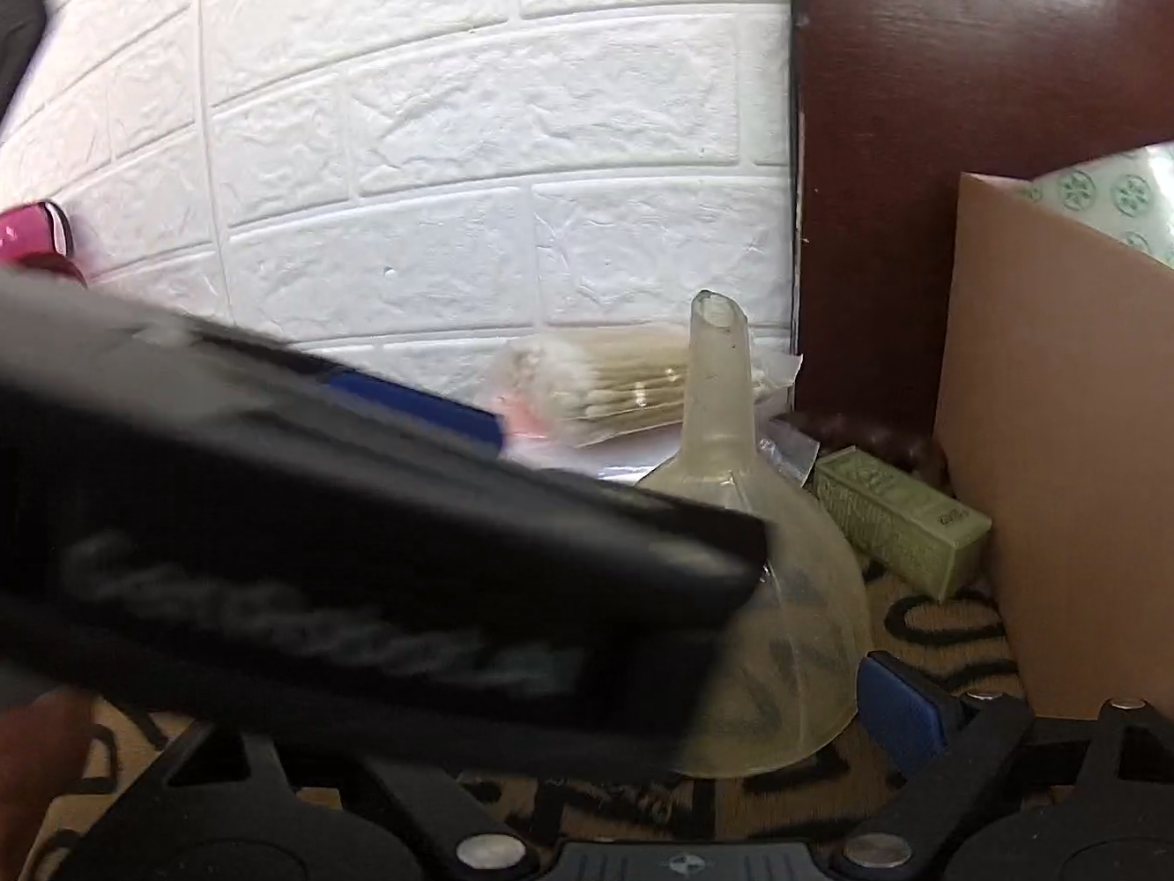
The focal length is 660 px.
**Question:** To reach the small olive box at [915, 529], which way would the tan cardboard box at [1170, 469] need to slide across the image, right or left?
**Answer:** left

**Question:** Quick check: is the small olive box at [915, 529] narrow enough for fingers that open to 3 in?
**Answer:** Yes

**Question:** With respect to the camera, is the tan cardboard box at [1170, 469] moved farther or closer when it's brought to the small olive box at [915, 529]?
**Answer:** farther

